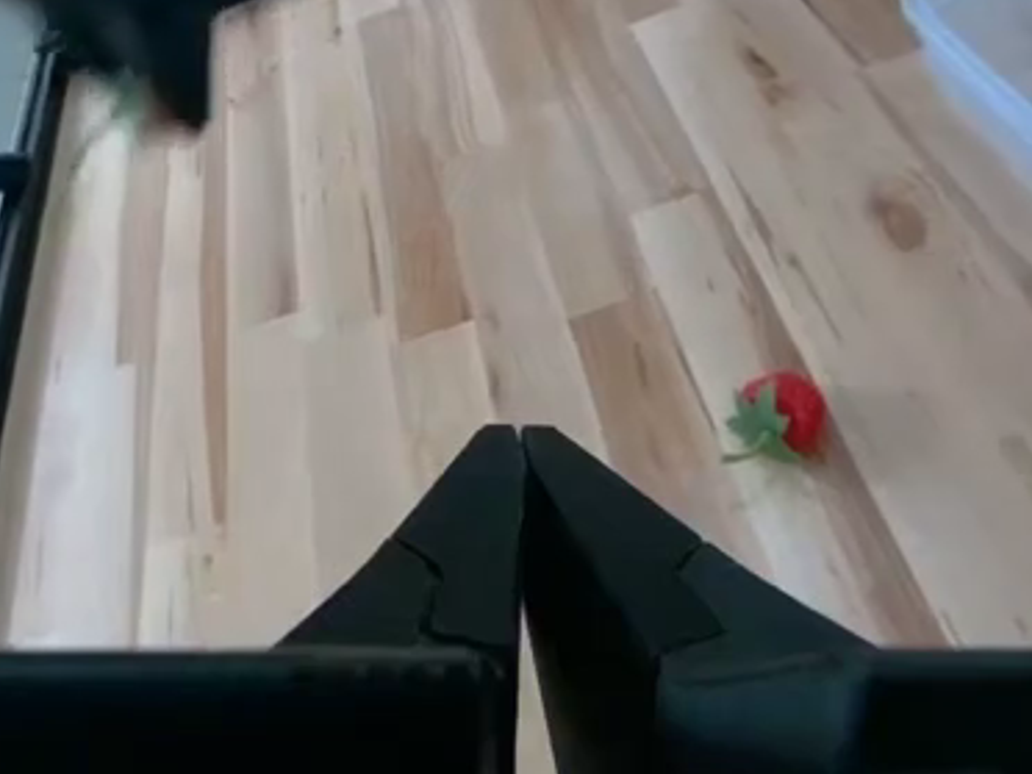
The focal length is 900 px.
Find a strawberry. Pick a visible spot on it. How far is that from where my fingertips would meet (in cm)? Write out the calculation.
Where the fingertips would meet: at (533, 474), depth ~ 11.0 cm
Strawberry: at (780, 403), depth ~ 34.7 cm
Forward = object depth - fingertip depth = 34.7 - 11.0 = 23.7 cm
Right of the fingertips ~ 11.8 cm
Down from the fingertips ~ 1.4 cm
Total distance = sqrt(forward**2 + right**2 + down**2) = sqrt(23.7**2 + 11.8**2 + 1.4**2) = 26.5 cm
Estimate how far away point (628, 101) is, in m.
0.497
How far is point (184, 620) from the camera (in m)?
0.394
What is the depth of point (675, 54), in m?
0.508
